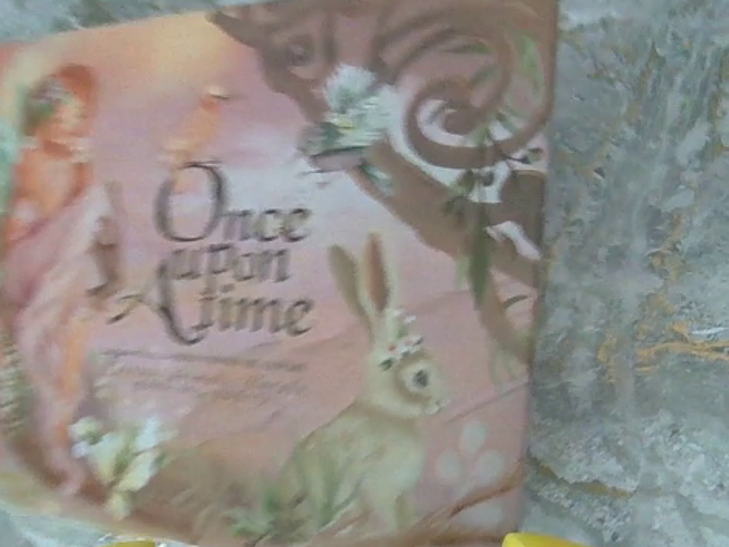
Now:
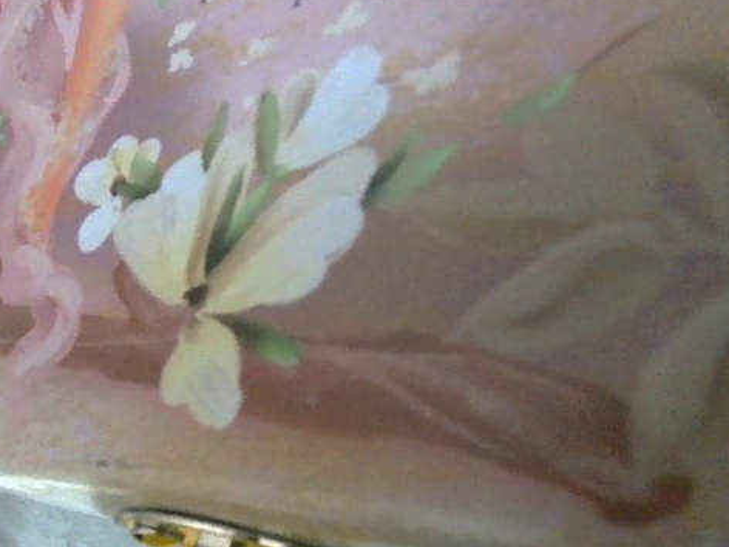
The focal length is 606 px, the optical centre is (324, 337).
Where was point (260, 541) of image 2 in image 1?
moved
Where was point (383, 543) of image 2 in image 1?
moved
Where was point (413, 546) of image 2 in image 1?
moved
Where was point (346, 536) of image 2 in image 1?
moved
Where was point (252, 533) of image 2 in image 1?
moved
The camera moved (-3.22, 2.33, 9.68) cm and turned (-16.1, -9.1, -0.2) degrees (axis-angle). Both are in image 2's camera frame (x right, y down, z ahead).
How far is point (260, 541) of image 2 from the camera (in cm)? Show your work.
Same point in image 1: it moved, so can't triangulate
Depth by eye ~ 6.9 cm
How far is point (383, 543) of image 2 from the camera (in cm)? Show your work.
Same point in image 1: it moved, so can't triangulate
Depth by eye ~ 6.1 cm
